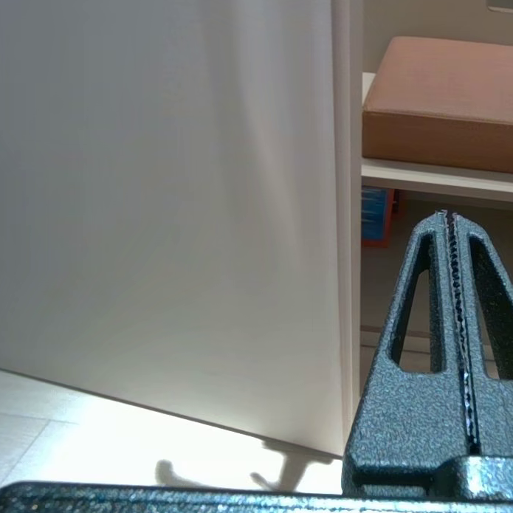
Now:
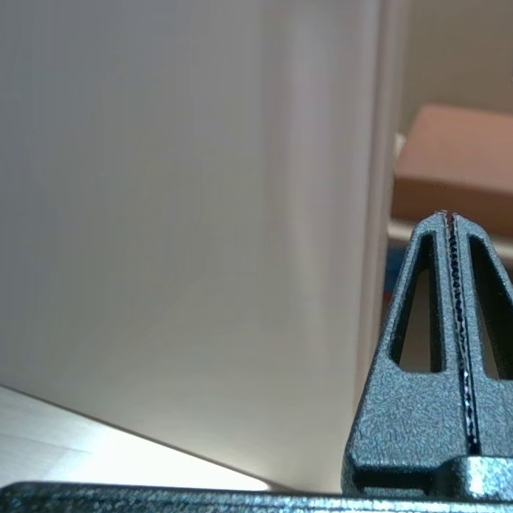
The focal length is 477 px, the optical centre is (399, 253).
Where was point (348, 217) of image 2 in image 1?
[315, 153]
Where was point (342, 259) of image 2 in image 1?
[314, 201]
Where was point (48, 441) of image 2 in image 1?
[29, 415]
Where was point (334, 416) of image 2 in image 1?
[321, 368]
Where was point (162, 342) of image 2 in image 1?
[134, 305]
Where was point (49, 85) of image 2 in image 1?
out of view
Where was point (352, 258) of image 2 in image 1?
[324, 199]
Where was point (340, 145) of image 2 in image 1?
[298, 70]
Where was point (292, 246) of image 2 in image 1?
[258, 190]
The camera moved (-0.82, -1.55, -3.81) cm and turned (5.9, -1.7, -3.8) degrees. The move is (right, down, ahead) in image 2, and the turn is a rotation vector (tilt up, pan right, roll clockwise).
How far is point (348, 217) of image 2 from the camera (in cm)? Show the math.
Match in image 1: (315, 153)
Lens distortion: small
Corrected for the turn = (315, 153) rotated by (-5.9, 1.7, 3.8) degrees = (336, 199)
Parallax in y = 199 - 217 = -18 px
Pixels from centre = 199 - 253 = -54 px
Depth = (focal length * move down - pixels from centre * move ahead) / parallax = (477 * (-1.55) - (-54) * (-3.81)) / (-18) = (-739.35 - 205.74) / (-18) = -945.09 / (-18) = 52.5 cm
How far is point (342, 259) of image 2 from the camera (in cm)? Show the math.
Match in image 1: (314, 201)
Lens distortion: small
Corrected for the turn = (314, 201) rotated by (-5.9, 1.7, 3.8) degrees = (331, 245)
Parallax in y = 245 - 259 = -14 px
Pixels from centre = 245 - 253 = -8 px
Depth = (focal length * move down - pixels from centre * move ahead) / parallax = (477 * (-1.55) - (-8) * (-3.81)) / (-14) = (-739.35 - 30.48) / (-14) = -769.83 / (-14) = 55.0 cm
